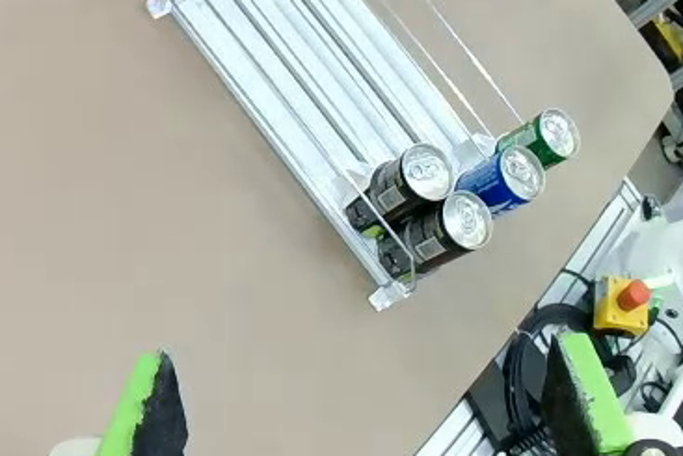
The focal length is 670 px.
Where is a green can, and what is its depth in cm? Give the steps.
Pixel: (549, 134)
Endpoints: (528, 123), (553, 164)
Apparent span = √((553 - 528)² + (164 - 123)²) = 48 px
Actual span ≈ 4.7 cm
Depth = focal length · actual span / apparent span = 670 · 4.7 / 48 = 65.6 cm
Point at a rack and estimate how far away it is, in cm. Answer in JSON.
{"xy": [339, 97], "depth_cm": 69.8}
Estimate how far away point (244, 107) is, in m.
0.651
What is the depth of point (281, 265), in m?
0.612
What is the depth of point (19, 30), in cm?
58.4
